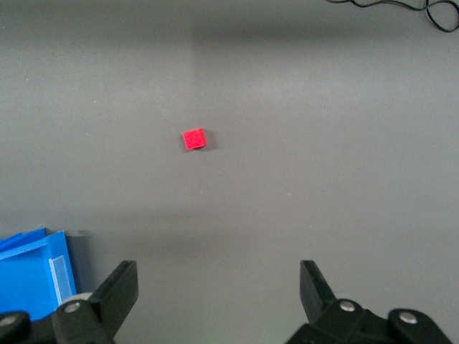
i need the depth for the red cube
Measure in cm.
55.4 cm
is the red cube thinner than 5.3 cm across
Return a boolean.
True
